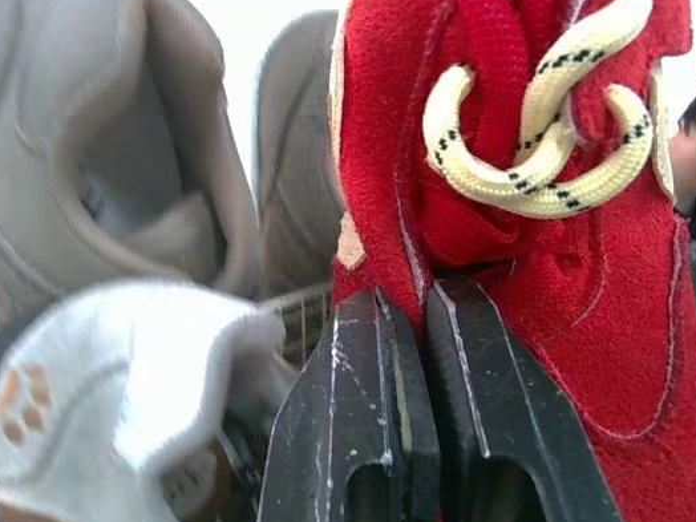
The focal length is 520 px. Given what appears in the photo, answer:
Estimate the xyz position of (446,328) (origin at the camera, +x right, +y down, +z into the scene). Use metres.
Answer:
(0.014, 0.010, 0.076)

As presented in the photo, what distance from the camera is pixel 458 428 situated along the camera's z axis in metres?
0.061

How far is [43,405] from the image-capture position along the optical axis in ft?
0.365

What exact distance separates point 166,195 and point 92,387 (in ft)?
0.280

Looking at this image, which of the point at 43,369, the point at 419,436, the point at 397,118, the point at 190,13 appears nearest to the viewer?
the point at 419,436

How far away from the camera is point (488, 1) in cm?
7.3

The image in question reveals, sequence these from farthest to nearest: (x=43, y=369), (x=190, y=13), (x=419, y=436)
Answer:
(x=190, y=13)
(x=43, y=369)
(x=419, y=436)

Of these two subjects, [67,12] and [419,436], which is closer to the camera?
[419,436]

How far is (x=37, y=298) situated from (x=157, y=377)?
6.9cm

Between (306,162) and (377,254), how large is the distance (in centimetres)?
13.4

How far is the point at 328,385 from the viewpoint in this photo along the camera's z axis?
0.064m

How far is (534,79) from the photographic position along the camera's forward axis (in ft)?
0.236

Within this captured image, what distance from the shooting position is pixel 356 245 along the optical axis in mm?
94

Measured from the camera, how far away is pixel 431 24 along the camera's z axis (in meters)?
0.076

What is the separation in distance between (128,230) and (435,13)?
0.406 feet

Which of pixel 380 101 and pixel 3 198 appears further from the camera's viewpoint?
pixel 3 198

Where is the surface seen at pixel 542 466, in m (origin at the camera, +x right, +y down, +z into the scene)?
(0.021, 0.022, 0.056)

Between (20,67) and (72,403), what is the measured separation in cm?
8.7

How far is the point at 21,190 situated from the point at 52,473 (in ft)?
0.251

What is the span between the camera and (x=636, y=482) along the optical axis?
8.9cm

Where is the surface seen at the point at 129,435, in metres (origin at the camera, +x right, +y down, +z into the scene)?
(-0.042, 0.034, 0.103)

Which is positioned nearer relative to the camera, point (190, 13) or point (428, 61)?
point (428, 61)

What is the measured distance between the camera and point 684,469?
91 millimetres
